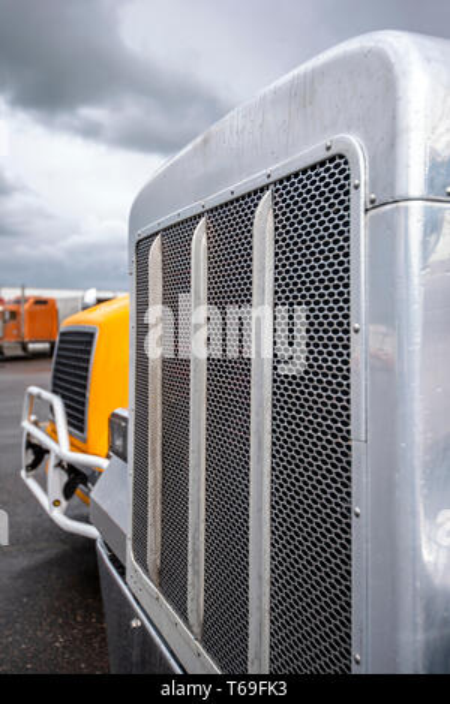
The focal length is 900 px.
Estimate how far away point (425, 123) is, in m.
1.713
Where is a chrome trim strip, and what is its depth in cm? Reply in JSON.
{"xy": [263, 438], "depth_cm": 199.5}
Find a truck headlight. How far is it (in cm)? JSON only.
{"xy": [119, 433], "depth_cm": 298.7}
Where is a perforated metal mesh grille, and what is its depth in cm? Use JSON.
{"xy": [311, 426], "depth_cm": 189.8}
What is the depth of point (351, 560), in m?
1.806
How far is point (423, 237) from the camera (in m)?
1.710
